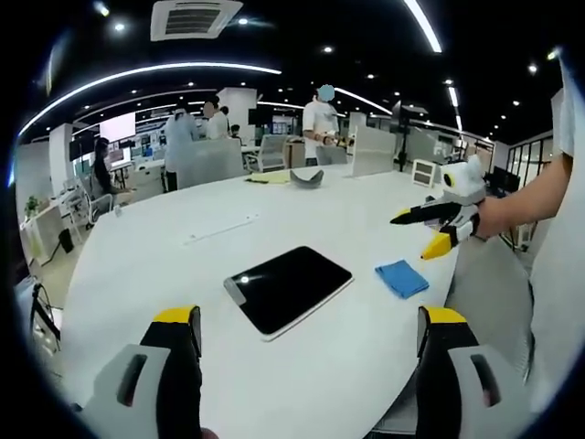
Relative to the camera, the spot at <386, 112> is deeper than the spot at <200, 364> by 4.58 m.
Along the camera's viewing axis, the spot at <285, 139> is 2.86 m out.
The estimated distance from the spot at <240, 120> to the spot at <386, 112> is 4.42 m.
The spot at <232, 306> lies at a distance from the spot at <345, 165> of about 1.65 m.
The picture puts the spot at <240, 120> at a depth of 5.09 m.
